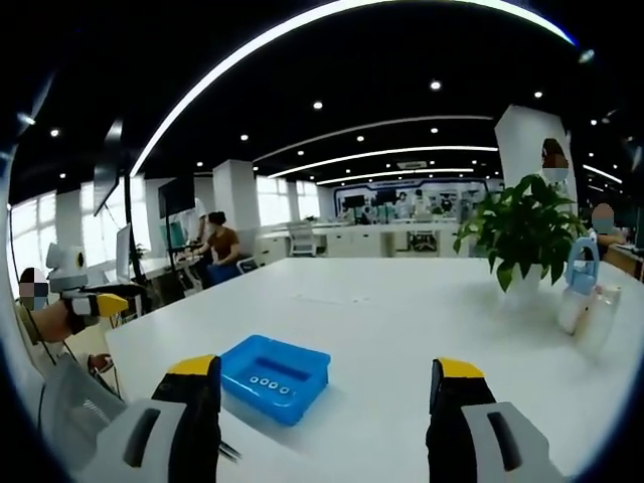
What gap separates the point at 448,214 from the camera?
467.4 centimetres

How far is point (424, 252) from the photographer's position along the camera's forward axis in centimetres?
441.1

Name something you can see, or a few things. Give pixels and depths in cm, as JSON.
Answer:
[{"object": "container", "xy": [274, 375], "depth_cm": 31.7}]

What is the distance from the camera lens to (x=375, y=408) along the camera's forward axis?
9.18 inches

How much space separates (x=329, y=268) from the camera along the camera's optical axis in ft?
3.37

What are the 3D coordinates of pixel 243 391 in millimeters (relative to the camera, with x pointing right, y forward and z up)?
(-116, 239, -189)

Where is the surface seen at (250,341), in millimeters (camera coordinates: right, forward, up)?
(-138, 352, -155)

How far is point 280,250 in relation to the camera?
348.8 centimetres

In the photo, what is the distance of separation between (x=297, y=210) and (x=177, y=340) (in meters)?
5.39

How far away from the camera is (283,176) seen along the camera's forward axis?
532.5 cm

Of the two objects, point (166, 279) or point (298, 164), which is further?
point (298, 164)

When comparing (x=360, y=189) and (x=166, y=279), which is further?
(x=360, y=189)

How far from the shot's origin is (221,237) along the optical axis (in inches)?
83.34

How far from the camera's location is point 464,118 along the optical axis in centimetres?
248.1

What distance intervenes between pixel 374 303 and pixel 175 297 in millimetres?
2577

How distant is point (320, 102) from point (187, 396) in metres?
3.36

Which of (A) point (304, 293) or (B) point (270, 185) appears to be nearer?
(A) point (304, 293)

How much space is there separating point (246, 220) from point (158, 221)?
6.421 feet
